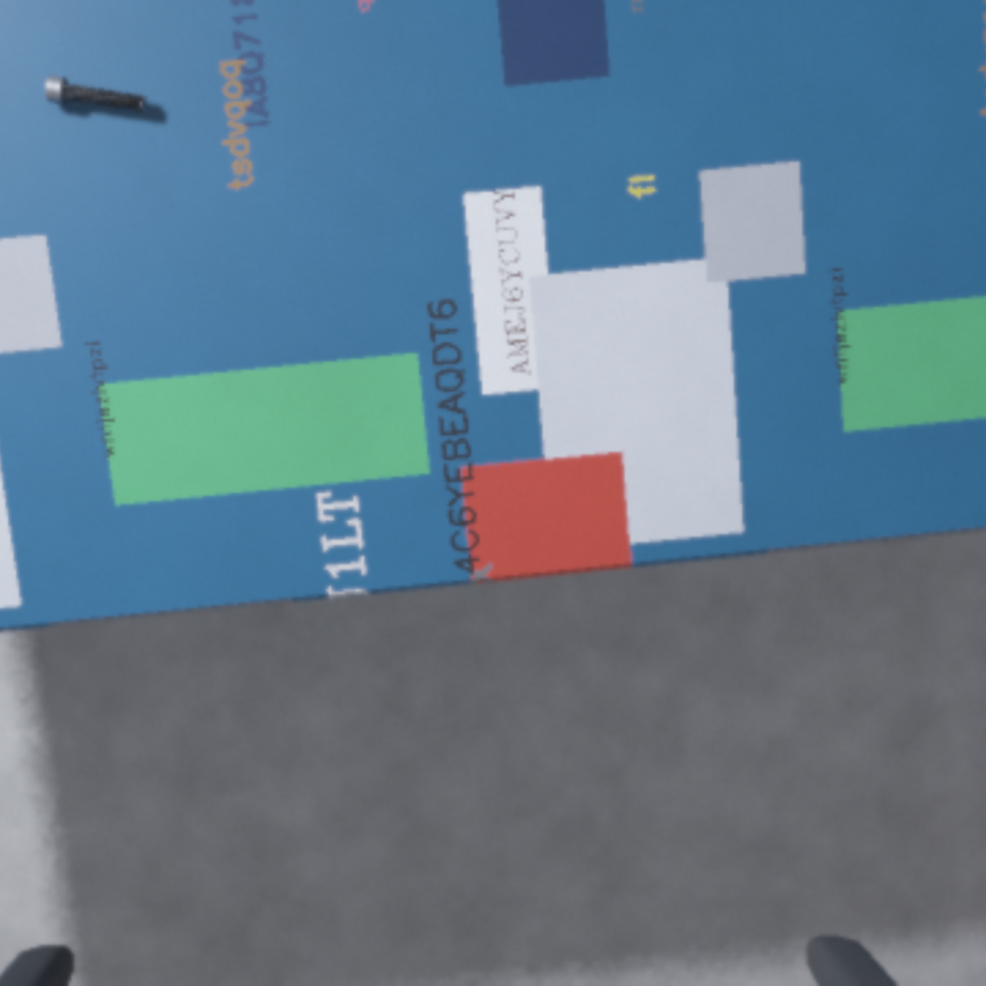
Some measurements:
The bolt at [105, 97]: how far above or below the gripper axis, as the wrist camera sees it? 6 inches up.
Check: the bolt at [105, 97] lies to the left of the end effector? Yes.
From this vantage point, how far off is the bolt at [105, 97]? Roughly 13 inches.
